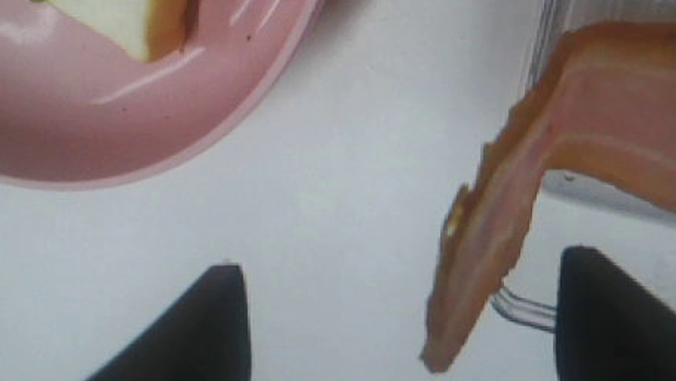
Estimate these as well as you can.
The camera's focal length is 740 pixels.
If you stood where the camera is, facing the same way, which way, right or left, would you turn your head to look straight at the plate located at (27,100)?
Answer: left
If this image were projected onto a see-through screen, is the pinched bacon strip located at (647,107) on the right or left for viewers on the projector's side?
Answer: right
